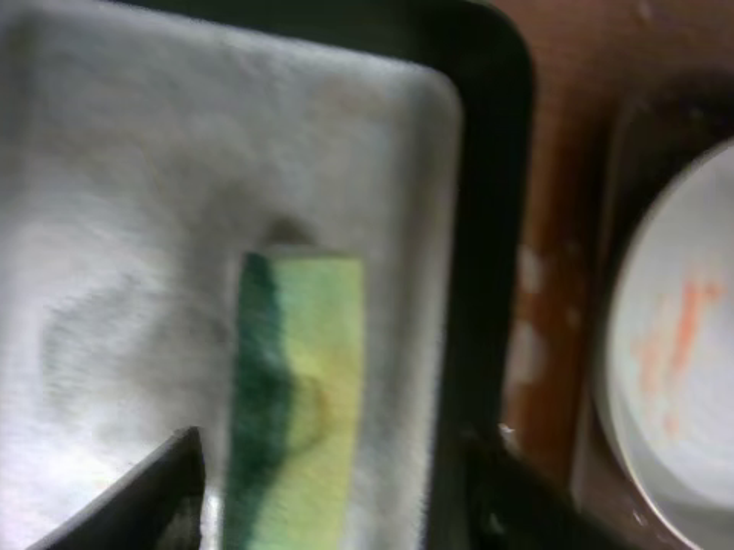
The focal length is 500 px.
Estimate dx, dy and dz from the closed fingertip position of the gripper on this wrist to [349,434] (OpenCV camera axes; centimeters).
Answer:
(0.2, 1.2, 4.6)

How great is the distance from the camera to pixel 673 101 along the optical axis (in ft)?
0.76

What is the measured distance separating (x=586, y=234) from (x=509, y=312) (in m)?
0.08

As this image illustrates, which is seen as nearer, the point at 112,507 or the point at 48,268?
the point at 112,507

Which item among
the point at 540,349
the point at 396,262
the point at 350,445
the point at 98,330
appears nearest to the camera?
the point at 350,445

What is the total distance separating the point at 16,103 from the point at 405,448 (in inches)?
7.24

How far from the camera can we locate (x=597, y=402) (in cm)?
22.1

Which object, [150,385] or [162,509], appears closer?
[162,509]

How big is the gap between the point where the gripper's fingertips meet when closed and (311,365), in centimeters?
4.3

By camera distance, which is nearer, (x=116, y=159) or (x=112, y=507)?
(x=112, y=507)

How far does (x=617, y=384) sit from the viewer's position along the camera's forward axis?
0.22m

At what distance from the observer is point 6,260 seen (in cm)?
15.5

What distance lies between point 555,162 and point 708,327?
106 mm

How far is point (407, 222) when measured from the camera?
7.64 inches

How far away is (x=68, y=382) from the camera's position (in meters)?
0.16

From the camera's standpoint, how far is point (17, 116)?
0.15m

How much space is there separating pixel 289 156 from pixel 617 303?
0.497 feet

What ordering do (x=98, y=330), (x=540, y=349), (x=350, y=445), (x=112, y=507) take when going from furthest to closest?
(x=540, y=349)
(x=98, y=330)
(x=350, y=445)
(x=112, y=507)

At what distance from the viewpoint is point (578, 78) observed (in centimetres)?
22.0

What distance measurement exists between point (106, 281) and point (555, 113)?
191mm

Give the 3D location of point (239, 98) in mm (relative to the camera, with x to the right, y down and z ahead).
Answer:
(-46, -63, 176)

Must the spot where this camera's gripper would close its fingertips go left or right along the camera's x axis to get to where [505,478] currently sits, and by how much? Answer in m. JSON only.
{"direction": "right", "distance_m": 0.026}

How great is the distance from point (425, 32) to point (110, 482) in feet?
0.62

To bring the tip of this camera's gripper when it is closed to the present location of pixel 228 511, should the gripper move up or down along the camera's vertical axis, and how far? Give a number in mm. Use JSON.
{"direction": "down", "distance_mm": 34}

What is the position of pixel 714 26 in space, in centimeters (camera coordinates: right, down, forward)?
(16.2, -11.6, 24.1)

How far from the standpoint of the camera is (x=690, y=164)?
0.23m

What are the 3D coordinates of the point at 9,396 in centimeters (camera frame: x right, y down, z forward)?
(-11.8, 4.0, 15.5)
